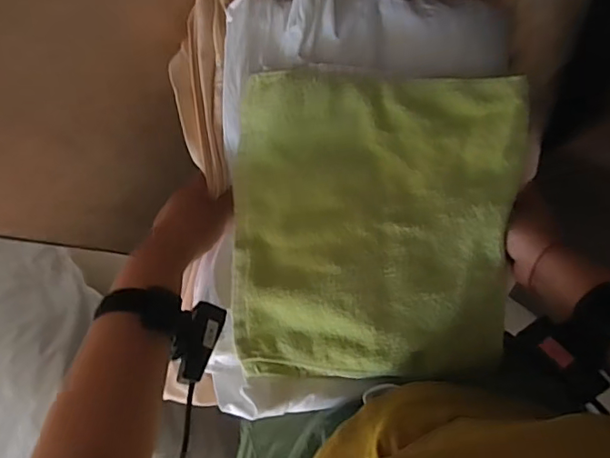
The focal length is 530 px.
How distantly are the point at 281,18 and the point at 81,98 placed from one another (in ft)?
0.75

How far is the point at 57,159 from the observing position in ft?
2.01

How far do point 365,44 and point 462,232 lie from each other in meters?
0.21

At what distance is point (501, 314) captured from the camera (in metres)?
0.53

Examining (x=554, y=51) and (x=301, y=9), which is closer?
(x=301, y=9)

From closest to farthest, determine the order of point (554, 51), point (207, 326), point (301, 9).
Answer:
point (207, 326), point (301, 9), point (554, 51)

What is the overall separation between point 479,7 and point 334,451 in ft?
1.49

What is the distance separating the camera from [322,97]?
0.50m

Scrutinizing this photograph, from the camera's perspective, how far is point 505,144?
50.6cm

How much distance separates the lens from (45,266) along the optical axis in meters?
1.07

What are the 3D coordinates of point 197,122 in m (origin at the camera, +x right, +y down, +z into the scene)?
(-0.114, -0.113, 0.561)

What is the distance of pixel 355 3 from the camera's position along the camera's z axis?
538 millimetres

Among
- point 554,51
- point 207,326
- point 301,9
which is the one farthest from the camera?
point 554,51

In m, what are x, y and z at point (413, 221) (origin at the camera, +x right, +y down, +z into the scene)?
(0.103, -0.007, 0.503)

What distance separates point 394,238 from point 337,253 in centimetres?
5.5

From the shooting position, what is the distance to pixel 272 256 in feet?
1.66

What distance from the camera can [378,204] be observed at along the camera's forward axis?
1.651 ft

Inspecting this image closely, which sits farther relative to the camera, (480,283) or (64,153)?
(64,153)

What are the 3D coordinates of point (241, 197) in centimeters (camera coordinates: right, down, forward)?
(-6.2, -3.1, 51.7)

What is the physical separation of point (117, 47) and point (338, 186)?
27.8cm

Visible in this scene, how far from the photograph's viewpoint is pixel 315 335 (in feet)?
1.65

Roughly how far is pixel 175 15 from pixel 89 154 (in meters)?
0.20

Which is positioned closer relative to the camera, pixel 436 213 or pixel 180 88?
pixel 436 213
